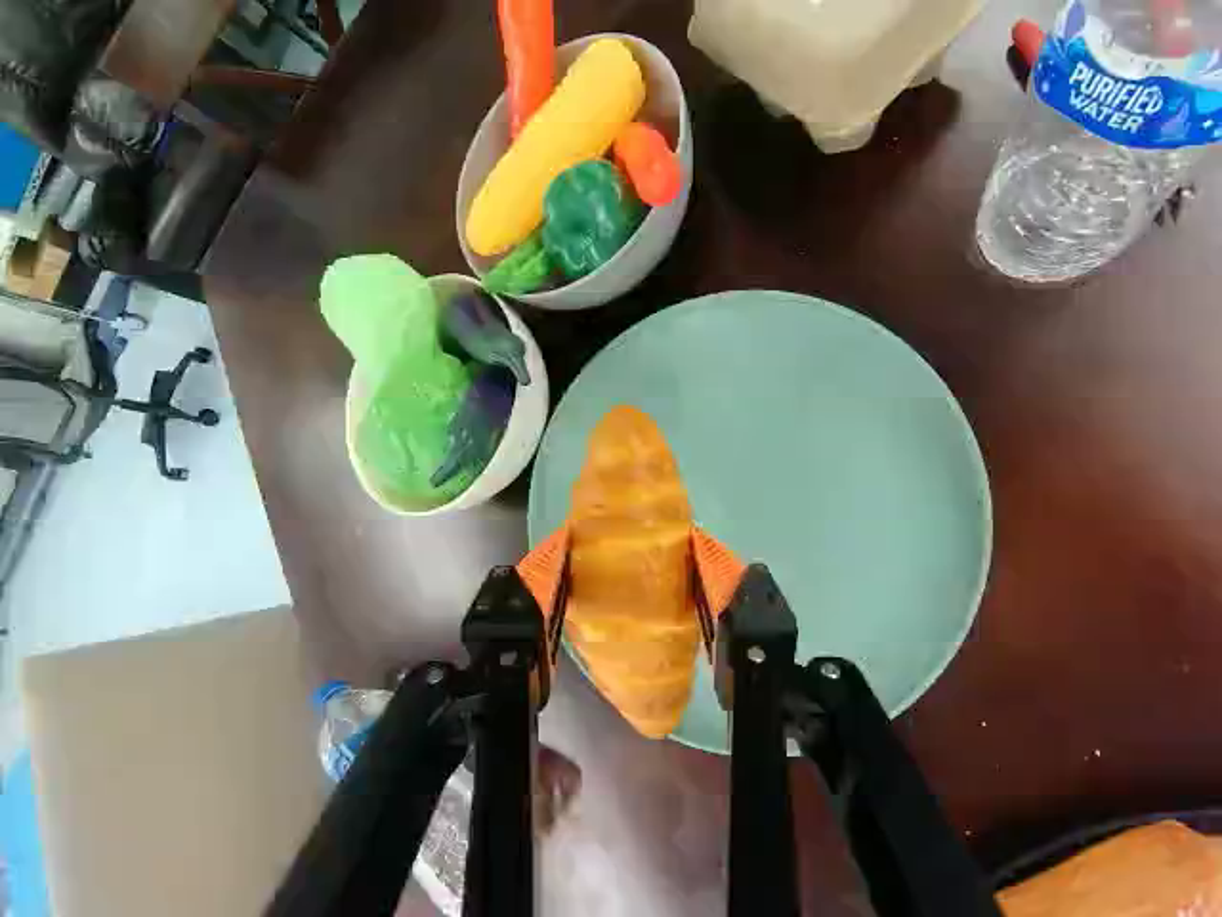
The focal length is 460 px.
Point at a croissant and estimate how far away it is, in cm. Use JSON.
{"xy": [631, 574], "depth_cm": 17.0}
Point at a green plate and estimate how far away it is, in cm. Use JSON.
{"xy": [821, 497], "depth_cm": 24.1}
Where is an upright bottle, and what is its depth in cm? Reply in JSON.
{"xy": [1070, 201], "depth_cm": 16.7}
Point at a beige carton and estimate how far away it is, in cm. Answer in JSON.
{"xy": [821, 67], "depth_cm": 21.7}
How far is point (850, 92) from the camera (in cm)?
21.9
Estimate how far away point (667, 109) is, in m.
0.27
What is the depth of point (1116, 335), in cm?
19.7
